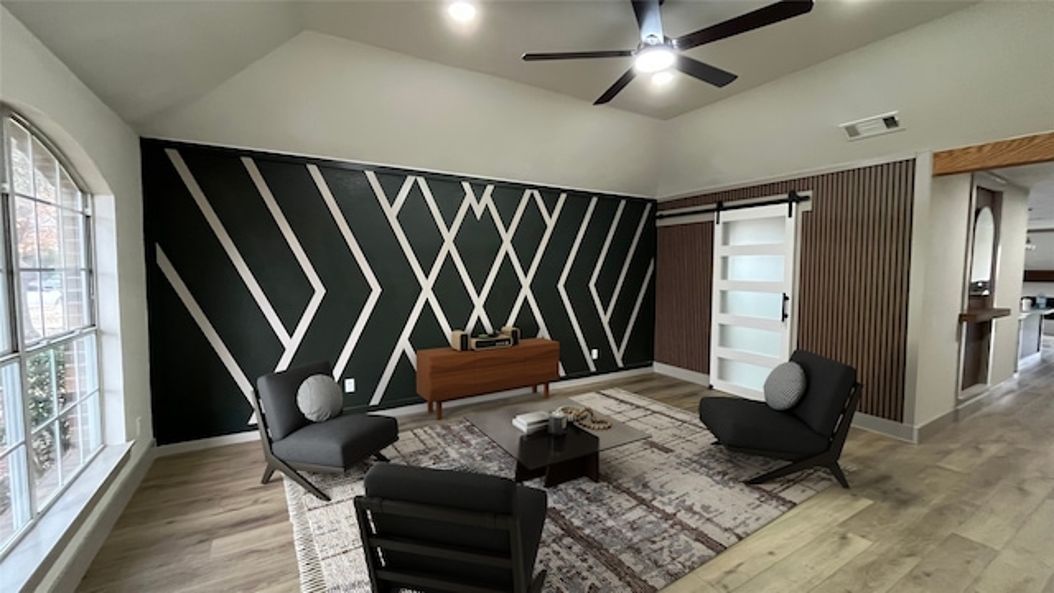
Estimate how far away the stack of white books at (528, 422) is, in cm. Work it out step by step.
Opposite edges: (511, 423), (549, 418)
Actual size ≈ 27.4 cm
Size in pixels = √((549 - 511)² + (423 - 418)²) = 38 px
Focal length ≈ 430 px
Depth = focal length × actual size / size in pixels = 430 × 27.4 / 38 = 310.1 cm
